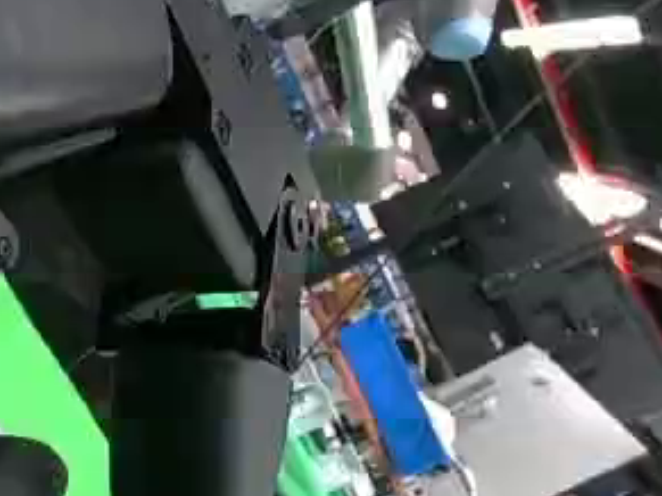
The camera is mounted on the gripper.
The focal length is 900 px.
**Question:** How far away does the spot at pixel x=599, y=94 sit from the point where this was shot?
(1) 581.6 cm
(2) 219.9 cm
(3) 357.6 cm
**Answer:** (1)

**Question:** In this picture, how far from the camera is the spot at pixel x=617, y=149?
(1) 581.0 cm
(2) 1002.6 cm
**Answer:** (1)

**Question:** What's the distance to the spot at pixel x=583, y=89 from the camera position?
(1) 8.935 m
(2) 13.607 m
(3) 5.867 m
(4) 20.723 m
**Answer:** (3)

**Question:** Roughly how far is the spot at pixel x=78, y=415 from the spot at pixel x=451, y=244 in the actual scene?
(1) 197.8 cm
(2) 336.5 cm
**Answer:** (1)

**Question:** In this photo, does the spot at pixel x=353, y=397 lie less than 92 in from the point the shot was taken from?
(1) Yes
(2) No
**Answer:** (1)

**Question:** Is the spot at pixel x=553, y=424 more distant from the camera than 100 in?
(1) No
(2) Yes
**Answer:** (1)

